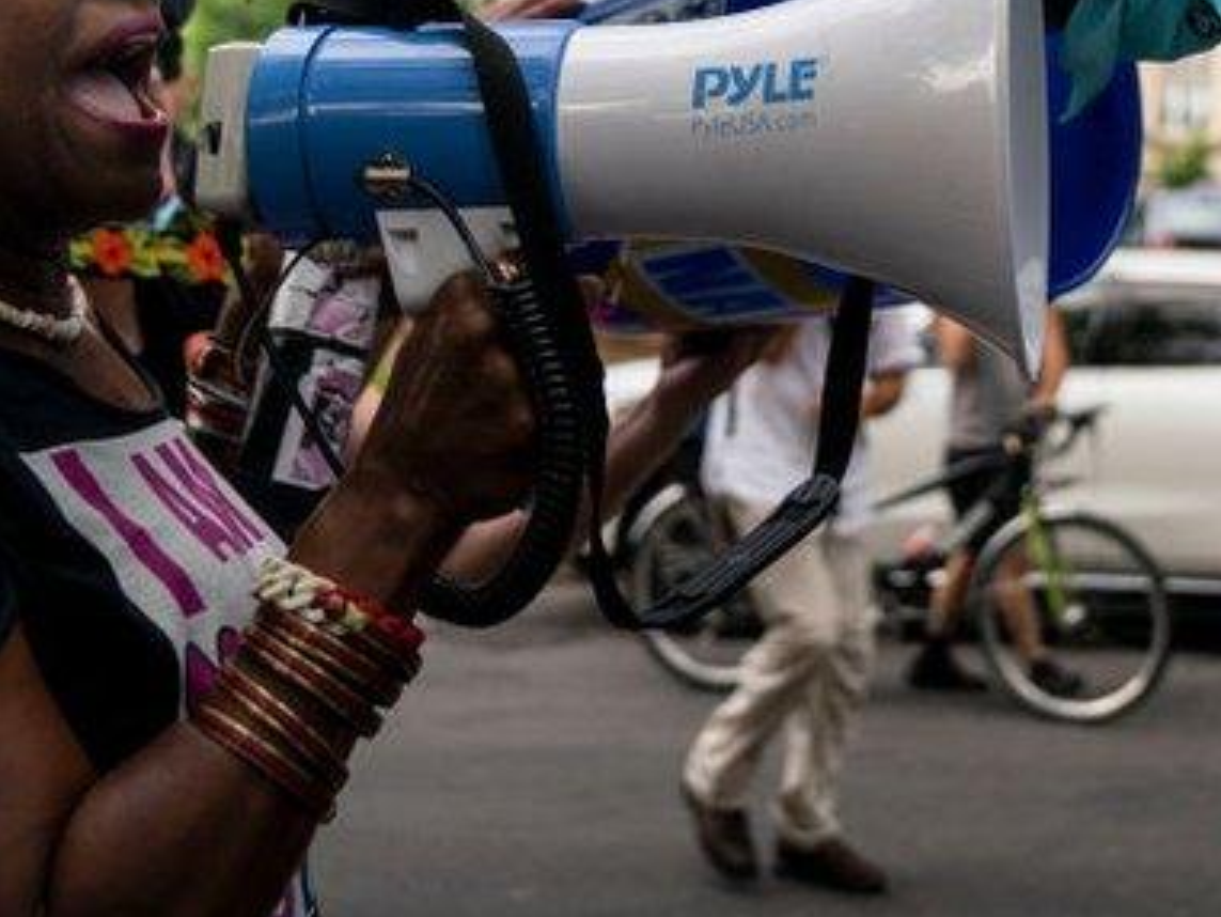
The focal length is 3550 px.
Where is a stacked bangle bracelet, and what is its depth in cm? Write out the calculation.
Pixel: (309, 684)
Opposite edges: (264, 777), (350, 594)
Span in the image = sqrt((350 - 264)^2 + (777 - 594)^2) = 202 px
True span ≈ 7.3 cm
Distance = focal length * true span / span in the image = 3550 * 7.3 / 202 = 128.3 cm
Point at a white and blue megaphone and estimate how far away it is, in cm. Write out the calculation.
Pixel: (722, 126)
Opposite edges: (197, 139), (1132, 120)
Span in the image = sqrt((1132 - 197)^2 + (139 - 120)^2) = 935 px
True span ≈ 36.2 cm
Distance = focal length * true span / span in the image = 3550 * 36.2 / 935 = 137.4 cm
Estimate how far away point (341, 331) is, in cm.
148.7
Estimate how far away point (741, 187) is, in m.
1.37
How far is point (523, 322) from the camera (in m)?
1.34
